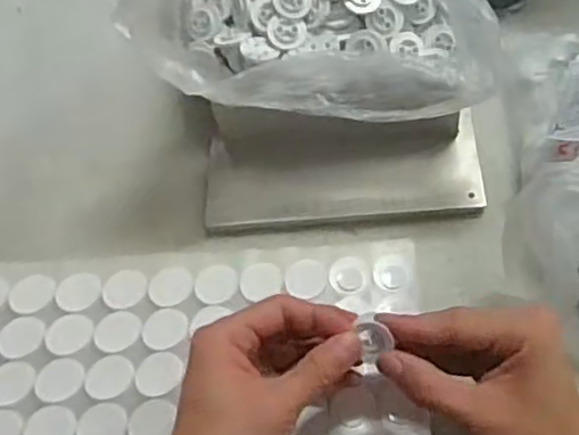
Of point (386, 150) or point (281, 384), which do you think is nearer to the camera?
point (281, 384)

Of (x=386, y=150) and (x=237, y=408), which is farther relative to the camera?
(x=386, y=150)

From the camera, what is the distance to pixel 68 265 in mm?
501

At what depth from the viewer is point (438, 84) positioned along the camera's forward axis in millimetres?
432

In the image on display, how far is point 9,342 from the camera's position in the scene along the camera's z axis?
473 mm

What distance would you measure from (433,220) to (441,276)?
0.05m

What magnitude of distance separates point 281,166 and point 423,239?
0.12m

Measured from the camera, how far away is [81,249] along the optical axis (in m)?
0.51

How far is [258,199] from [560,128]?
0.736ft

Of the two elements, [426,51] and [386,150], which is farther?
[386,150]

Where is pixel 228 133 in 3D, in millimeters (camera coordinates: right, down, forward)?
(-42, -62, 542)

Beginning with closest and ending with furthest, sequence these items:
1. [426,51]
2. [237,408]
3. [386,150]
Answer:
[237,408]
[426,51]
[386,150]

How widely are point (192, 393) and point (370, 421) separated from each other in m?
0.11

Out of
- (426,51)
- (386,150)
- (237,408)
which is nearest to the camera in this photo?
(237,408)

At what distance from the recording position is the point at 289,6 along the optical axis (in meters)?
0.49

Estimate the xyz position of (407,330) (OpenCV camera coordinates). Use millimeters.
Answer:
(64, 61, 378)

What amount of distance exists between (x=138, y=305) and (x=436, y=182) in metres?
0.22

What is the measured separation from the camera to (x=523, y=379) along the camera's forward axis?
350 mm

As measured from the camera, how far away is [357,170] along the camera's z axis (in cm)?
53.6

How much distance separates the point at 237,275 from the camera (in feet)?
1.56

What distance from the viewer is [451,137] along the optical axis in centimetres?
52.8

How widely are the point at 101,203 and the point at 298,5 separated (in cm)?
20.1

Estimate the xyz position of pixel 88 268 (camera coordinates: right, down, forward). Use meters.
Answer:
(-0.126, 0.032, 0.497)
